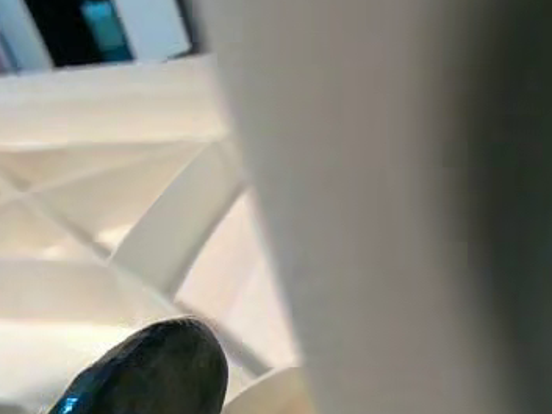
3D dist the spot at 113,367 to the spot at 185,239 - 9 in
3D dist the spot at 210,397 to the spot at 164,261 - 8 in
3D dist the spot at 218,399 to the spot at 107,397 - 1 in
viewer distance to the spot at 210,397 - 4 in
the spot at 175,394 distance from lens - 3 in
